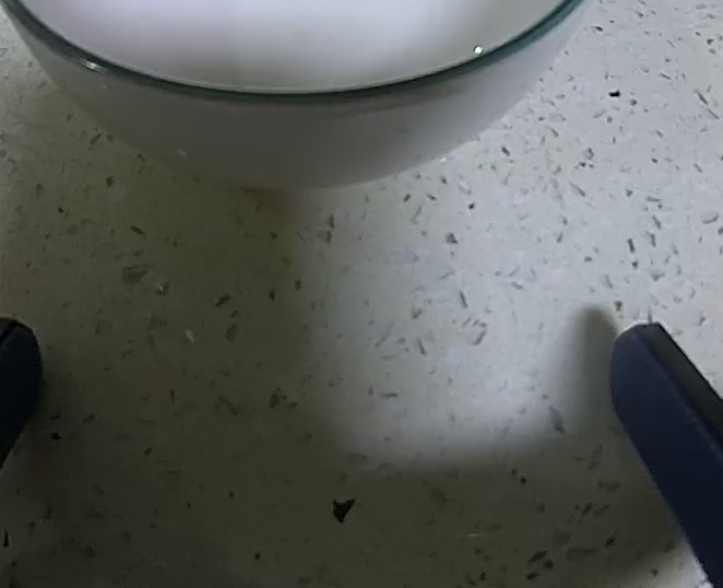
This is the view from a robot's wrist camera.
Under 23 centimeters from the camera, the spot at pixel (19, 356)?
yes
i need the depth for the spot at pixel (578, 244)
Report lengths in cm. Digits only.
14.4
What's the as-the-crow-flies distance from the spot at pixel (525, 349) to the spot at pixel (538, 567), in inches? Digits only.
1.7
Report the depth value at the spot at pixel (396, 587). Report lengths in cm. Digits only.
11.3
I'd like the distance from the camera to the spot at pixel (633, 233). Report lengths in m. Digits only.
0.146
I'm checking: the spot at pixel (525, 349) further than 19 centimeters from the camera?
no
